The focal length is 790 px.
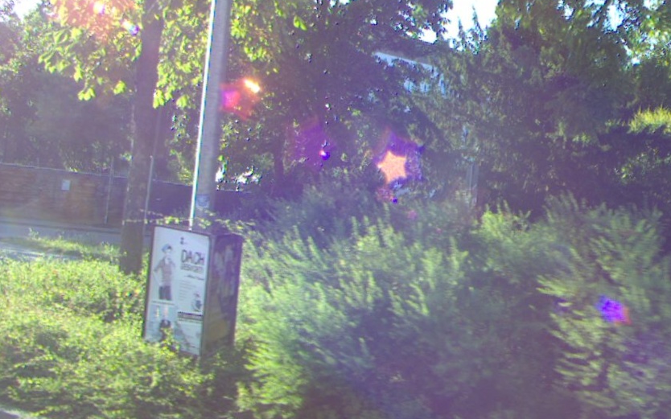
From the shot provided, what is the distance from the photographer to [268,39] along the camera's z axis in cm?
1078

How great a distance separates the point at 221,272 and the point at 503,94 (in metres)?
19.1

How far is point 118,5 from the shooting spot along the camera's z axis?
30.8 ft

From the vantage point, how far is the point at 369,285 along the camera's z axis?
4821 mm

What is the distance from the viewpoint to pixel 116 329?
713 cm

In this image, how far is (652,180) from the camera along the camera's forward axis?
1084 inches

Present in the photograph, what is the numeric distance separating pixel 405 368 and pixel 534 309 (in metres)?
1.55

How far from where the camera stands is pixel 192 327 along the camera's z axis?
6007 millimetres

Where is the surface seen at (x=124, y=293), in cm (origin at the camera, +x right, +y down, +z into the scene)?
(-217, 87, 880)

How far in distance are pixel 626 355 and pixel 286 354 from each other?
203cm

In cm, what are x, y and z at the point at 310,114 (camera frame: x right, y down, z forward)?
(-53, -216, 1934)

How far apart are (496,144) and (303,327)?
19.5 meters

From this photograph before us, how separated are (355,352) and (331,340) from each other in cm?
16

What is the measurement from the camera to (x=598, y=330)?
149 inches

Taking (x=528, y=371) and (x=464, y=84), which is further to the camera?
(x=464, y=84)

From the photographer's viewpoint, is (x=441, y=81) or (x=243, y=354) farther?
(x=441, y=81)

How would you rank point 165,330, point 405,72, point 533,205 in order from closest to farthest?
point 165,330 → point 405,72 → point 533,205

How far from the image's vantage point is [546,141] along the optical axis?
23.4m

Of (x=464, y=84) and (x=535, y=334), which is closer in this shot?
(x=535, y=334)

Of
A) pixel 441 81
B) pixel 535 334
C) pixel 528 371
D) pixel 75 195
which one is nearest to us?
pixel 528 371

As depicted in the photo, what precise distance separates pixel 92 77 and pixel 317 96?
8384 mm

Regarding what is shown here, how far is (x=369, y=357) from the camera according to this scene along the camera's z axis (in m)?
4.64

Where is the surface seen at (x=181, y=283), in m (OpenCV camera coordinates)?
(-1.10, 0.53, 6.08)
